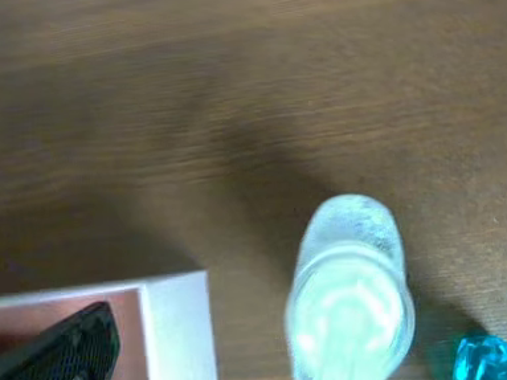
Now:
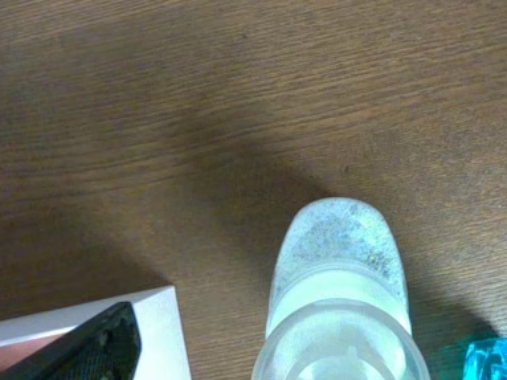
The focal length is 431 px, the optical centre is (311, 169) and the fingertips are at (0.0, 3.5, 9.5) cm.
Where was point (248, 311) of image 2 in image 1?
[268, 297]
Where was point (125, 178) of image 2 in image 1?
[170, 175]
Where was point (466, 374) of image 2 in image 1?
[457, 367]
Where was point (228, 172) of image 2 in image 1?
[259, 175]
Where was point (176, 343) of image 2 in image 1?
[203, 322]
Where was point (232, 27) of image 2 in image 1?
[272, 52]
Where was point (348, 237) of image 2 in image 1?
[361, 225]
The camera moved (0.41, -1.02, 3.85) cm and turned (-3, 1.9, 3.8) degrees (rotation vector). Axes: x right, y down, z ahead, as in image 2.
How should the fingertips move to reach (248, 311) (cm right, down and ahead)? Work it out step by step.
Same point in image 1: (268, 297)
Lens distortion: small
Corrected for the turn = (268, 297) rotated by (3, -1.9, -3.8) degrees = (262, 276)
Shift in y = 276 - 311 = -35 px
Pixels from centre = 276 - 169 = 107 px
Depth = (focal length * move down - pixels from centre * move ahead) / shift = (431 * (-1.02) - 107 * 3.85) / (-35) = (-439.62 - 411.95) / (-35) = -851.57 / (-35) = 24.3 cm
Right of the camera = (x - centre x) * depth / focal length = (248 - 311) * 24.3 / 431 = -3.6 cm
Down from the camera = (y - centre y) * depth / focal length = (311 - 169) * 24.3 / 431 = 8.0 cm
From the fingertips = (right, down, depth) - fingertips = (-3.6, 8.0, 24.3) - (0.0, 3.5, 9.5) = (-3.6, 4.5, 14.8) cm
Between the fingers? no
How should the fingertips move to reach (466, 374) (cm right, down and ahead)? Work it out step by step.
Same point in image 1: (457, 367)
Lens distortion: small
Corrected for the turn = (457, 367) rotated by (3, -1.9, -3.8) degrees = (450, 329)
Shift in y = 329 - 374 = -45 px
Pixels from centre = 329 - 169 = 160 px
Depth = (focal length * move down - pixels from centre * move ahead) / shift = (431 * (-1.02) - 160 * 3.85) / (-45) = (-439.62 - 616) / (-45) = -1055.62 / (-45) = 23.5 cm
Right of the camera = (x - centre x) * depth / focal length = (466 - 311) * 23.5 / 431 = 8.5 cm
Down from the camera = (y - centre y) * depth / focal length = (374 - 169) * 23.5 / 431 = 11.2 cm
From the fingertips = (right, down, depth) - fingertips = (8.5, 11.2, 23.5) - (0.0, 3.5, 9.5) = (8.5, 7.7, 14.0) cm
Between the fingers? no
